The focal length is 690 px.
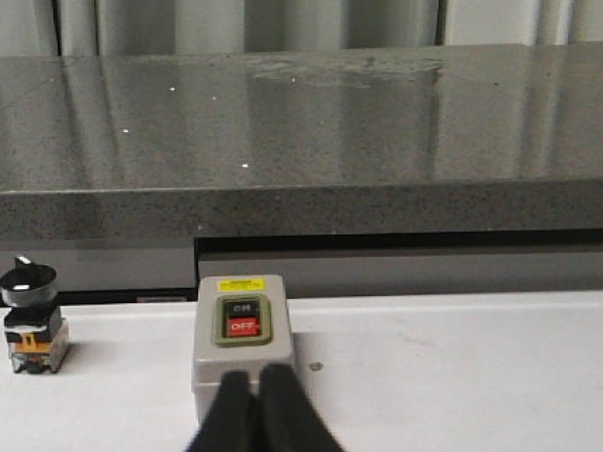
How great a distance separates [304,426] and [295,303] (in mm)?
441

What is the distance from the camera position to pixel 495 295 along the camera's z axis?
1.795 ft

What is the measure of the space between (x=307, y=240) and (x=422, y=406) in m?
0.162

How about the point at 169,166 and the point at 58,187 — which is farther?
the point at 169,166

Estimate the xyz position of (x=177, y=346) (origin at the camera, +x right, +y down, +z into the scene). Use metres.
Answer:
(-0.086, 0.084, 0.476)

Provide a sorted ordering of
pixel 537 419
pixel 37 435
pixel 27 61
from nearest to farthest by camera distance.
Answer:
pixel 37 435 → pixel 537 419 → pixel 27 61

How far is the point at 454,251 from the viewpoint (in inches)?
21.26

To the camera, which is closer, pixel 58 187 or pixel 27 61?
pixel 58 187

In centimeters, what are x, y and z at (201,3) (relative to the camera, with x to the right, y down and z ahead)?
(-15.3, -34.0, 105.6)

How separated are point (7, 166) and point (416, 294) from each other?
0.339 m

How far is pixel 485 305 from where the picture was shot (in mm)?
533

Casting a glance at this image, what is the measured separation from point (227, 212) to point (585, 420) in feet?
0.862

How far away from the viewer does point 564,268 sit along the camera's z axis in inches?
21.70

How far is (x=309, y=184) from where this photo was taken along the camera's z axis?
0.501 meters

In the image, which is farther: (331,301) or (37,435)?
(331,301)

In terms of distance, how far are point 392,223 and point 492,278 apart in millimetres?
100

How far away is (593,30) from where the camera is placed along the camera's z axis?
111.0 centimetres

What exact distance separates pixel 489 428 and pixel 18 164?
395 mm

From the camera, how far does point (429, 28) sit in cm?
106.4

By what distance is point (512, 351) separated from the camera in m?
0.476

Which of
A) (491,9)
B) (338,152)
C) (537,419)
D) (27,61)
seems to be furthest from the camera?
(491,9)

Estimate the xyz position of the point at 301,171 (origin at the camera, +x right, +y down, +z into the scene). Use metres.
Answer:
(0.000, -0.041, 0.528)

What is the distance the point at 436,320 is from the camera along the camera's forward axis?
51.1cm
